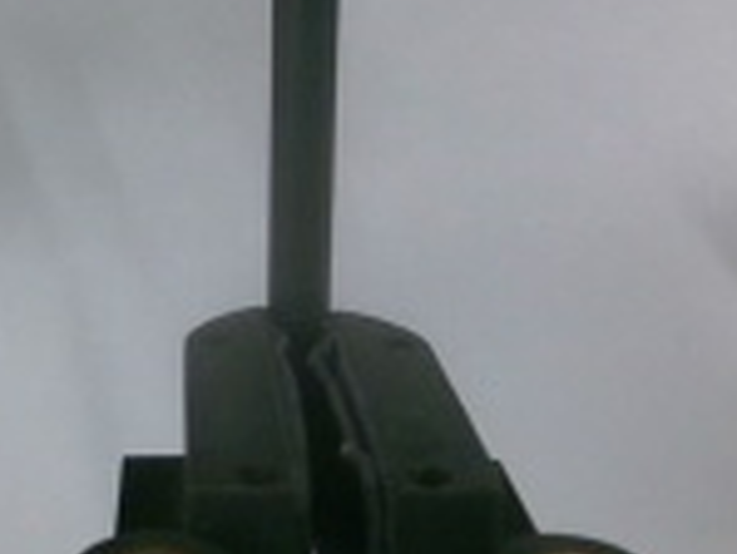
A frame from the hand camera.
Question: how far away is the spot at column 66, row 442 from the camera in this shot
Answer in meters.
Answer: 0.261 metres.

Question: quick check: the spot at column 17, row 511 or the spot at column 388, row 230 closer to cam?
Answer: The spot at column 17, row 511 is in front.

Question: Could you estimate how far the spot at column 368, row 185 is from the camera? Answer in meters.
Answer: Around 0.309 metres.

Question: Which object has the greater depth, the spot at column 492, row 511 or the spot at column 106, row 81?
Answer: The spot at column 106, row 81 is further away.

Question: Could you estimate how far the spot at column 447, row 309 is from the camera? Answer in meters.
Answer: I'd say 0.282 metres.

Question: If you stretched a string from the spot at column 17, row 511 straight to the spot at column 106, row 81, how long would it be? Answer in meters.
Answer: 0.150 metres

